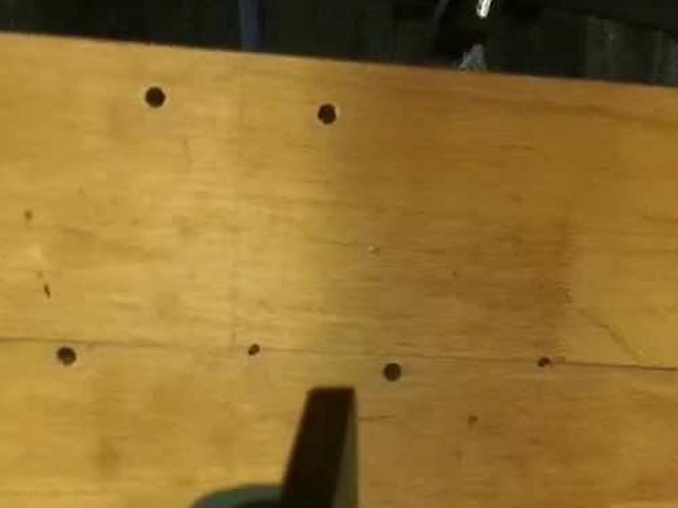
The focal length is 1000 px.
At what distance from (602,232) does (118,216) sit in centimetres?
23.3

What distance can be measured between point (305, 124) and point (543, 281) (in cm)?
14.0

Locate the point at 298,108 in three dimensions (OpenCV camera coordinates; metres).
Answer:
(-0.018, -0.068, 0.474)

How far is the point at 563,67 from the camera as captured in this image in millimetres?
1252

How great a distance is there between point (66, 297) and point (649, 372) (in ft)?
0.958

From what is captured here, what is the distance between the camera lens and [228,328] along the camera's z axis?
497 millimetres

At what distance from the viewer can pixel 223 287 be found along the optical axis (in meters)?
0.492

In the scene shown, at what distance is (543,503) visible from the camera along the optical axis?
51.7 centimetres

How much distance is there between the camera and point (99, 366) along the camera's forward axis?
0.500m

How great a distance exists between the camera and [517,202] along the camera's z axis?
0.484 meters

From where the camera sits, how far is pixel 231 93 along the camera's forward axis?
18.63 inches

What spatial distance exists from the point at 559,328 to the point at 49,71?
27.0 cm

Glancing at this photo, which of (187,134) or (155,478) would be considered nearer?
(187,134)

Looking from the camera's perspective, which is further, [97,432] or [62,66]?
[97,432]

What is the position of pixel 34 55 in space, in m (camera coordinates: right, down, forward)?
(-0.135, -0.089, 0.470)

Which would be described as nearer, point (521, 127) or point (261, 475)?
point (521, 127)

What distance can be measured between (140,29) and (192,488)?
0.868 m

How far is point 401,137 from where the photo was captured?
1.567 feet

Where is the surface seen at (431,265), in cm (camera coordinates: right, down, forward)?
(4.6, 0.6, 49.1)

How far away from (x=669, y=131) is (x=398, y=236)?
0.142 m

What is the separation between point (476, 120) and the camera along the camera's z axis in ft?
1.561
